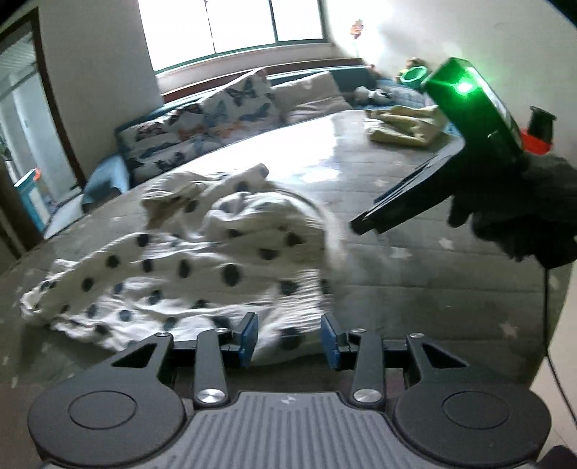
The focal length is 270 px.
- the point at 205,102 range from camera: 1.560 m
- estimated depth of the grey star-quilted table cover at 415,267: 0.251 m
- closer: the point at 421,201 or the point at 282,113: the point at 421,201
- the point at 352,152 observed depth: 0.486 m
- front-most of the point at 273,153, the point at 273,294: the point at 273,294
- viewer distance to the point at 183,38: 1.832 m
